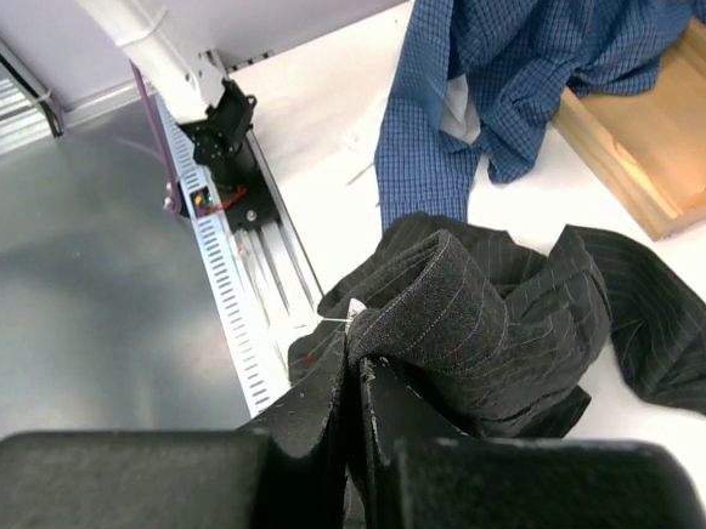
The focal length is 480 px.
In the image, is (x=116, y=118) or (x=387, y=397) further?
(x=116, y=118)

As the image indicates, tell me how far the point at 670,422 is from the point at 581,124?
0.370 meters

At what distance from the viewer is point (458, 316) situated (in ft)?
0.458

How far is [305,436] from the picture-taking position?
72mm

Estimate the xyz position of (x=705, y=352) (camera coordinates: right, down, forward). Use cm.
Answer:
(37.4, 9.3, 48.7)

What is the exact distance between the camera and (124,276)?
654mm

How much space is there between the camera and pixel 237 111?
0.592m

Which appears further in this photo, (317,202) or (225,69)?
(225,69)

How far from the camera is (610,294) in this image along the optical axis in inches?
19.14

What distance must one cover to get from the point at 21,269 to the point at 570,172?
777 millimetres

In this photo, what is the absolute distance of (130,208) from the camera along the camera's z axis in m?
0.709

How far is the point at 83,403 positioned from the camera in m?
0.574

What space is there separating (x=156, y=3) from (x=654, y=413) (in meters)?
0.653

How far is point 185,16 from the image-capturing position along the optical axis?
0.794 meters

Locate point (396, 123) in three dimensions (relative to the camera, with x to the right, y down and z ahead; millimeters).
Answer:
(63, -201, 680)

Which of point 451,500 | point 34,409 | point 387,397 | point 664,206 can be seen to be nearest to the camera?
point 451,500

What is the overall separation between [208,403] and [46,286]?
1.018 ft

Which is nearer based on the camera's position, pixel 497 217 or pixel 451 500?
pixel 451 500

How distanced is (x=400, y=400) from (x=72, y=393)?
620 mm

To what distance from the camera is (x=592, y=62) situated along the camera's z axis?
0.628 metres

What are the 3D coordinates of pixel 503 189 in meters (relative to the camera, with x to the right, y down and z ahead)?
(0.200, -0.099, 0.628)

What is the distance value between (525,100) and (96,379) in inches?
25.78

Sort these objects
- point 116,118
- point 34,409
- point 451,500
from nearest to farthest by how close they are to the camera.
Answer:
point 451,500
point 34,409
point 116,118
